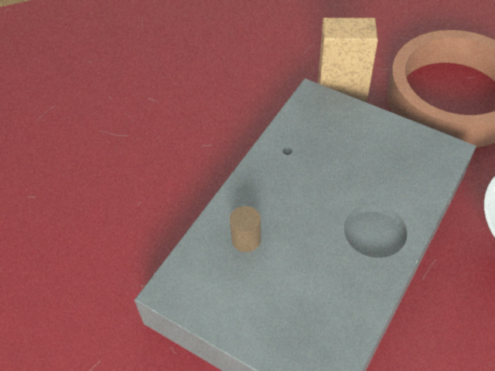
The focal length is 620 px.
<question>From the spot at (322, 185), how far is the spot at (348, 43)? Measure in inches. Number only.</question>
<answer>3.8</answer>
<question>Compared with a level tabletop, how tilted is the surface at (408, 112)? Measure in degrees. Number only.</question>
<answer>90</answer>
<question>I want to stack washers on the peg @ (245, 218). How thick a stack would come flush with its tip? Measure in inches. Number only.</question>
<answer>0.8</answer>
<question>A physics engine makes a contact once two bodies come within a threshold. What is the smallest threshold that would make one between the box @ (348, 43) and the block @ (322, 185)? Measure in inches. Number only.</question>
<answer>0.2</answer>
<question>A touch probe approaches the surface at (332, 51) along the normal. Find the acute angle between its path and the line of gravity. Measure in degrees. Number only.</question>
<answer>90</answer>
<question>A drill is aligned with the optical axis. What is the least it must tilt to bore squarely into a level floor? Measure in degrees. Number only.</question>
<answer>36</answer>
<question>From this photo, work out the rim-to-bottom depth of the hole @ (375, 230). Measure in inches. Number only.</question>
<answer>0.3</answer>
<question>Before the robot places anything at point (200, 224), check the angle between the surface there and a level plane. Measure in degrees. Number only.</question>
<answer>0</answer>
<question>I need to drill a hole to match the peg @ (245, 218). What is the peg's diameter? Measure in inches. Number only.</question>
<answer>0.7</answer>
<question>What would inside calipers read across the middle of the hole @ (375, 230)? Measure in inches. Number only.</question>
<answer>1.4</answer>
